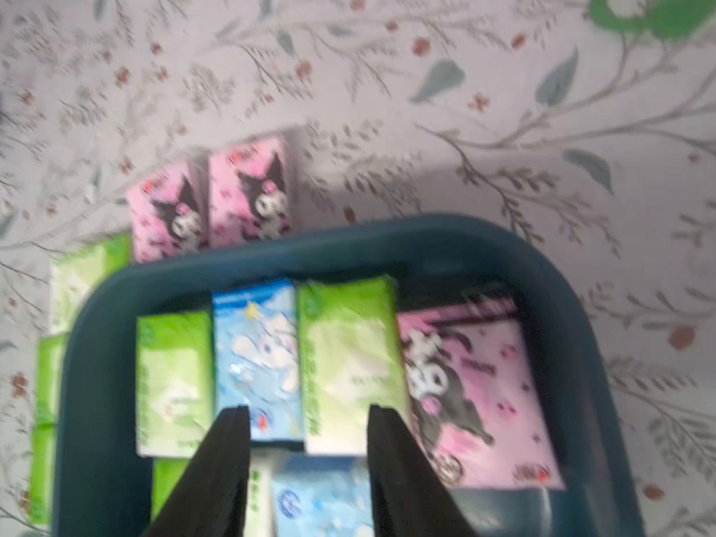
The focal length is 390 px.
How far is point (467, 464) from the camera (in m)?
0.158
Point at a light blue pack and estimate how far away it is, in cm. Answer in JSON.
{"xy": [255, 313], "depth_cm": 20.9}
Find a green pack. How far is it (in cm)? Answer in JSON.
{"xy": [352, 358], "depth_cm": 18.3}
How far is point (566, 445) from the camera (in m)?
0.154
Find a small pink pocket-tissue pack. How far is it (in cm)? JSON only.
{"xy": [479, 428], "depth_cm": 15.8}
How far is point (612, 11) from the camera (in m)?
0.201
